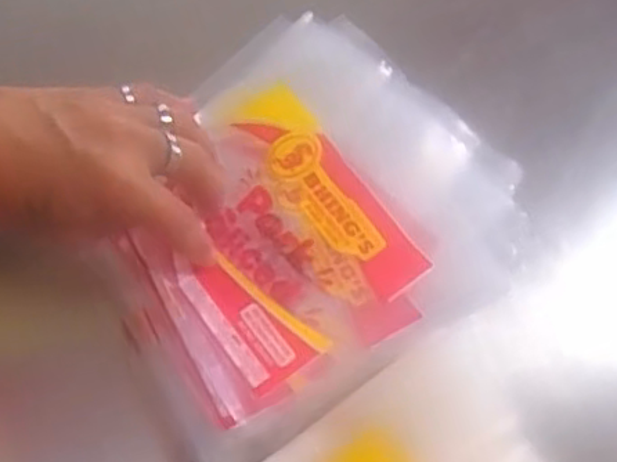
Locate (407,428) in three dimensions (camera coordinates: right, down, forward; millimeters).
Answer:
(44, 88, 372)

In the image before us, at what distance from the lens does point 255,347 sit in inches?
15.98

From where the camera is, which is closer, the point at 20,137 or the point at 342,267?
the point at 20,137

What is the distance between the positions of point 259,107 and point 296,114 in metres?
0.020

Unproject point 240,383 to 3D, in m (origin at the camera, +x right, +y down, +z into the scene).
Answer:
(-0.033, 0.074, 0.398)

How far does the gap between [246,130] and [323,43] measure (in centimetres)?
6.8

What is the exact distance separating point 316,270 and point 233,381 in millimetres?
70

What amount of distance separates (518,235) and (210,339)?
0.167 m

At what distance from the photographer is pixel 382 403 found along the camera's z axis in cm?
37.8

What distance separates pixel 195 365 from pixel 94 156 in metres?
0.115

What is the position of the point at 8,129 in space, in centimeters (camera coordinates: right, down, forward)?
(-12.6, -4.3, 34.0)

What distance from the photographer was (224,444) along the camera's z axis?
1.272 ft

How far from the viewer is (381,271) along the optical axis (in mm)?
421

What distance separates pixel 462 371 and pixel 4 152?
0.223m

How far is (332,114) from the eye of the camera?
453 mm

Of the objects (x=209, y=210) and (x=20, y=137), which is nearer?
(x=20, y=137)

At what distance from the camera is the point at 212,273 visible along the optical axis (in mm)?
412

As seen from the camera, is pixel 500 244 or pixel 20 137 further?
pixel 500 244

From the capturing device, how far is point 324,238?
425 millimetres

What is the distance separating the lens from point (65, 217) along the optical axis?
351mm

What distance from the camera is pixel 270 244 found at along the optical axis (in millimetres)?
423
